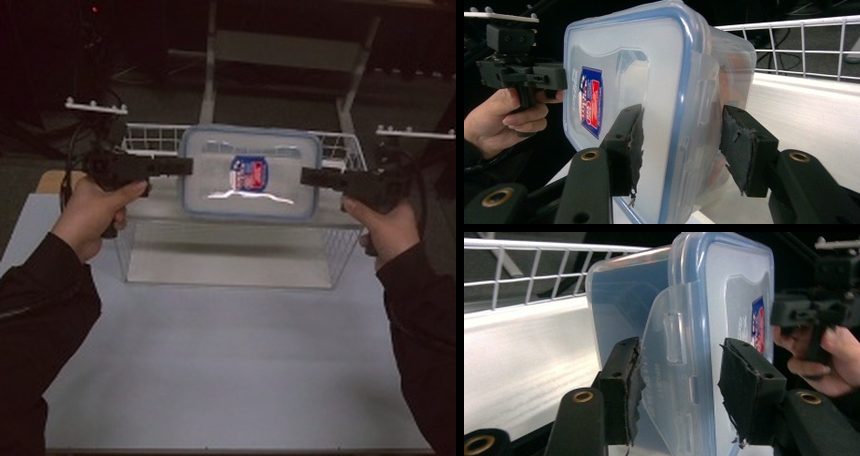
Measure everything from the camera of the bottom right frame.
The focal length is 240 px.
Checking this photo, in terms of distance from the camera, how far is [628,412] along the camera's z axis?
0.08 m

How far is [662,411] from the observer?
0.15 meters

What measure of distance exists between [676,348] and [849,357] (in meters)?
0.28

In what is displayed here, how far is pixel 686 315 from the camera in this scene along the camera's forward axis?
11.2cm

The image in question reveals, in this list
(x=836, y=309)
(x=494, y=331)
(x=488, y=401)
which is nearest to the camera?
(x=836, y=309)

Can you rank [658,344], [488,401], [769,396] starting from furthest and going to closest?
[488,401]
[658,344]
[769,396]

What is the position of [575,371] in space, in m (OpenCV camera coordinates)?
(-0.147, 0.047, 0.405)

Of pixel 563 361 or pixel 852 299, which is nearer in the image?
pixel 852 299

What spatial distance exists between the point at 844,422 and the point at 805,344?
29.0cm

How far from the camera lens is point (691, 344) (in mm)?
115

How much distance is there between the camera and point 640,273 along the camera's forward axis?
0.14 meters

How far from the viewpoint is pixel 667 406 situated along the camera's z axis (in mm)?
148

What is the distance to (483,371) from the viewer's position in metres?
0.33

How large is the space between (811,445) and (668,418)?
0.348 ft

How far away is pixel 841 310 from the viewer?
0.780 feet

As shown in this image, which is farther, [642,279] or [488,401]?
[488,401]

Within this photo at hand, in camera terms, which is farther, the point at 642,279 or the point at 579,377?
the point at 579,377

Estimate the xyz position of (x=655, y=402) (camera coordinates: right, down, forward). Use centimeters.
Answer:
(-0.4, 3.8, 15.6)

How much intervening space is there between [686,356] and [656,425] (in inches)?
2.63

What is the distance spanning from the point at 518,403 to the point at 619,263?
269mm

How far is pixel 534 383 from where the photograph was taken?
1.149ft

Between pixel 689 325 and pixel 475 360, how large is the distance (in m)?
0.35

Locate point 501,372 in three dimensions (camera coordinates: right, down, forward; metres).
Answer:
(-0.230, 0.041, 0.338)
